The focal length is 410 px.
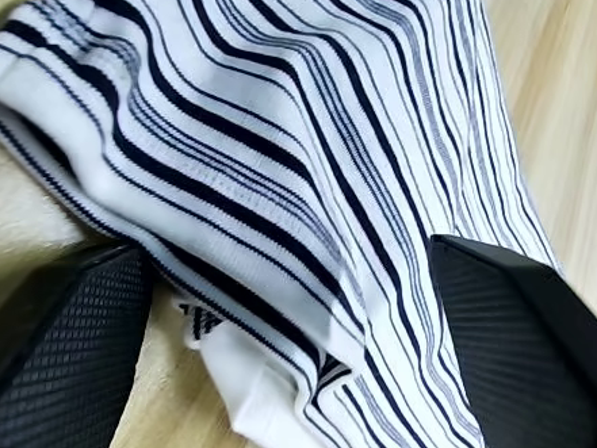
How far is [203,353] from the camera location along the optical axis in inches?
3.78

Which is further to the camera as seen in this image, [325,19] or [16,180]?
[325,19]

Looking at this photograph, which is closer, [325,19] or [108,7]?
[108,7]

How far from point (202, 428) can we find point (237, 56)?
9.4 cm

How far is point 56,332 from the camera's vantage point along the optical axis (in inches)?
2.34

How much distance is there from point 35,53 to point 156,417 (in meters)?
0.08

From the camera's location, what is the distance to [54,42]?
0.07 meters

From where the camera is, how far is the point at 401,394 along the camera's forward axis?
0.15m

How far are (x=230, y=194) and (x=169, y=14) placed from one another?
0.04 metres

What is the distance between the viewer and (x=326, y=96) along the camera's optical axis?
0.361 feet

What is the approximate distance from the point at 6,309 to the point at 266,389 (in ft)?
0.20

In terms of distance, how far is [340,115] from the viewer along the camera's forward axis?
11.4cm

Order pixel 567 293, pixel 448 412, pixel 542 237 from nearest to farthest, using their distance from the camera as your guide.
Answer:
pixel 567 293 < pixel 448 412 < pixel 542 237

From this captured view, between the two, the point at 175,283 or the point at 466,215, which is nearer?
the point at 175,283

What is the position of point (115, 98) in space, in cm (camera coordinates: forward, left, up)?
(7.9, 3.5, 2.4)

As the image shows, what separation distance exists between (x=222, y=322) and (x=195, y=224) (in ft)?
0.08

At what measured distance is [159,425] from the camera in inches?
3.94

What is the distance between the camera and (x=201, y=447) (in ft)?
0.36

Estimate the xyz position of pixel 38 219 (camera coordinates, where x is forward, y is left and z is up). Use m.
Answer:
(0.081, 0.051, 0.001)

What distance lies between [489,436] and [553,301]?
1.28 inches

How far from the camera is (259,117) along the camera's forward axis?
0.302ft

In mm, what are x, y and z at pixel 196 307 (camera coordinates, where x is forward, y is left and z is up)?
(94, 23, -19)

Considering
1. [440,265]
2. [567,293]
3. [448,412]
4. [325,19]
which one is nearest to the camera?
[567,293]
